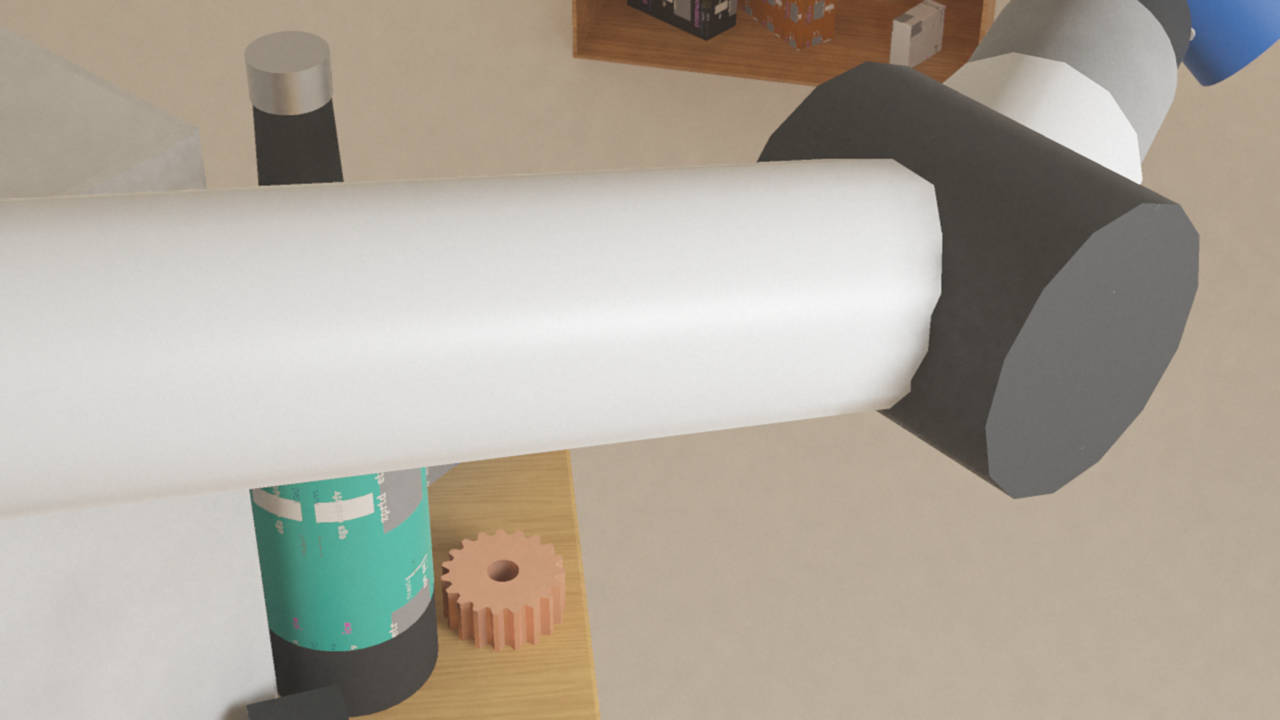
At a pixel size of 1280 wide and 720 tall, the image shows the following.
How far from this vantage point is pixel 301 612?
0.89m

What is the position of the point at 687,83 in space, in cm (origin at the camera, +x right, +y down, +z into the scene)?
(6.4, -37.2, 292.5)

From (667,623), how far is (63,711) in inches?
52.77

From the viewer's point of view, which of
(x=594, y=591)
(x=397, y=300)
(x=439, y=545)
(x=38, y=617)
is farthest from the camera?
(x=594, y=591)

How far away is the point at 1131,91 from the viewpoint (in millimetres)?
678

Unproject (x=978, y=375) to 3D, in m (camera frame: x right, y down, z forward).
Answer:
(0.090, 0.004, 0.580)

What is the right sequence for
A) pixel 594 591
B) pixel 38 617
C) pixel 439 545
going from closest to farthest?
pixel 38 617 → pixel 439 545 → pixel 594 591

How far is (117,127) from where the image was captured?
0.74 meters

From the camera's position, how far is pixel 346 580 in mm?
876

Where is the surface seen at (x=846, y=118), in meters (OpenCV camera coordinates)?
(0.059, -0.069, 0.622)

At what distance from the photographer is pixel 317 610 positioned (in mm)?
886

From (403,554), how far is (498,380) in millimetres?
380

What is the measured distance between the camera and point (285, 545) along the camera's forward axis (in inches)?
34.18

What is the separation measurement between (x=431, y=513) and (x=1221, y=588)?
4.348 ft

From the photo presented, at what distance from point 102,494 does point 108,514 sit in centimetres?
30.2

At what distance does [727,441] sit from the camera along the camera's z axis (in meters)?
2.33

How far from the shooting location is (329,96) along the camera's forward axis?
0.78 m

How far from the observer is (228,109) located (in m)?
2.87

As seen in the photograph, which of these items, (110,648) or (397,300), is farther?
(110,648)

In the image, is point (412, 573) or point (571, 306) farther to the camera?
point (412, 573)

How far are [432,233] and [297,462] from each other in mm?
62

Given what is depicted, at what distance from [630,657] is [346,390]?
1.61m

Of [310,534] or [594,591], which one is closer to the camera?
[310,534]
